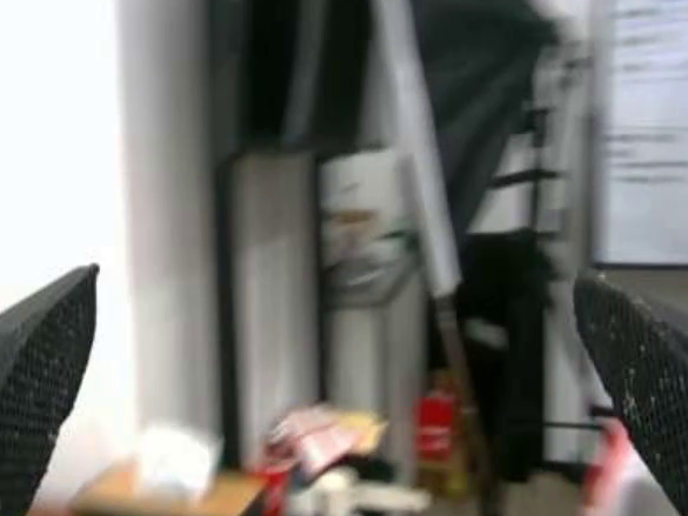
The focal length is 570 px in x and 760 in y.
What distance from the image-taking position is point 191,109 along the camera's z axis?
918mm

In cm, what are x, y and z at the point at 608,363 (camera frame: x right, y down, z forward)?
(5.0, 1.5, 11.5)

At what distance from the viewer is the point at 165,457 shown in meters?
0.724

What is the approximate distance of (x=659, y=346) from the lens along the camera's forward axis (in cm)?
9.8

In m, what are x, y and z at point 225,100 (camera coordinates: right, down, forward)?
(-0.204, -0.201, 0.960)

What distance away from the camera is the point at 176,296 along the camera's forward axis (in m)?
0.919

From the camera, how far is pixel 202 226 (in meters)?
0.976

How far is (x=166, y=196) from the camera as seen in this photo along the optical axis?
87.8 cm

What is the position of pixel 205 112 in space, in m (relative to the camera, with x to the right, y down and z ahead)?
(-0.238, -0.186, 0.956)

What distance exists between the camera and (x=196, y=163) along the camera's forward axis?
3.100ft

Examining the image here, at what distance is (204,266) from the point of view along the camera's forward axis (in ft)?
3.234

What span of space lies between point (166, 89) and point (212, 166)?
0.146 m

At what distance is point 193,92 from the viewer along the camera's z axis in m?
0.919
